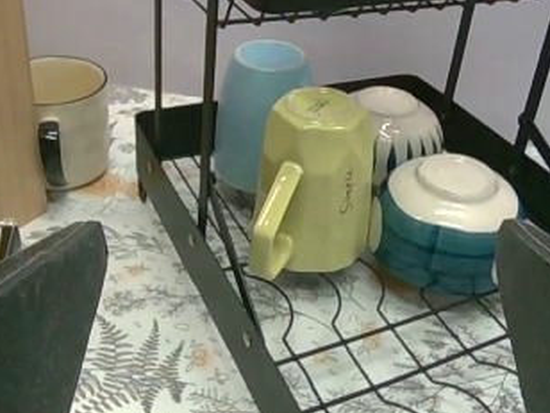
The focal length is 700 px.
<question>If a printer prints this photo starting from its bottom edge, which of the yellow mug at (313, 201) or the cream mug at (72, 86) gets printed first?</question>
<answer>The yellow mug</answer>
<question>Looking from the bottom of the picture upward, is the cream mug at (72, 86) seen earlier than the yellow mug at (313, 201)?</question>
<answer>No</answer>
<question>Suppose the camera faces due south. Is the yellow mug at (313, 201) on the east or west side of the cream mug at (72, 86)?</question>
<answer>West</answer>
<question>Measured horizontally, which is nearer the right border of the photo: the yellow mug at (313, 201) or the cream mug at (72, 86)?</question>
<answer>The yellow mug</answer>
